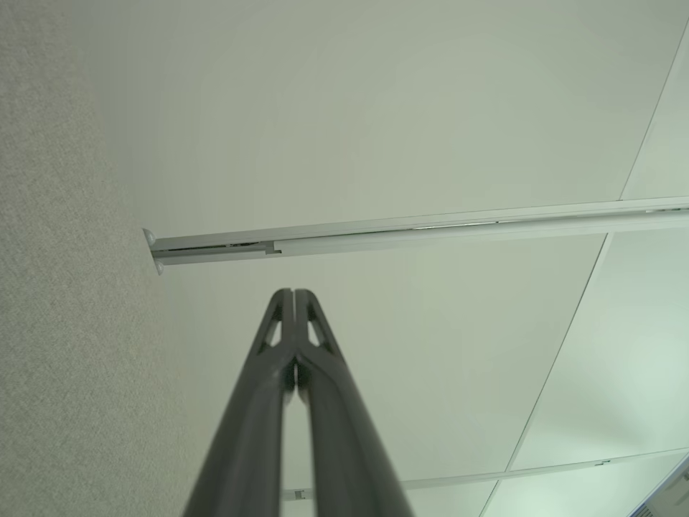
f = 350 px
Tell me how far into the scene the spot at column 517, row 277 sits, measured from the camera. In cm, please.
85.7 cm from the camera.

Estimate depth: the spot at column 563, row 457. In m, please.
Somewhere near 1.238 m.

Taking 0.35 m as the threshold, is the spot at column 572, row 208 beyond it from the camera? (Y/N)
Y

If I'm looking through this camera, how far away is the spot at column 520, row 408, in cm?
114.6 cm, roughly.

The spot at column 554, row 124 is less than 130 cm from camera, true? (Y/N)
Y

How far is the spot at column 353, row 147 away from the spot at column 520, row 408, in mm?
roughly 993 mm

